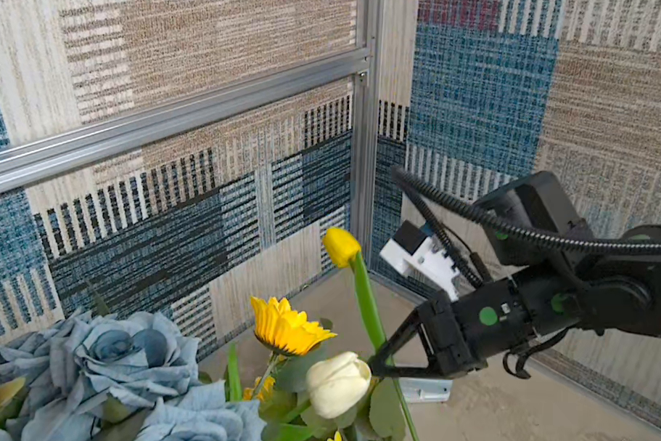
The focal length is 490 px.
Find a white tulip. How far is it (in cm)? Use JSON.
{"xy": [337, 383], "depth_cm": 32.1}
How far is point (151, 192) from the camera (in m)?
0.644
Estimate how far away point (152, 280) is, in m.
0.686
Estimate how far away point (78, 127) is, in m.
0.544
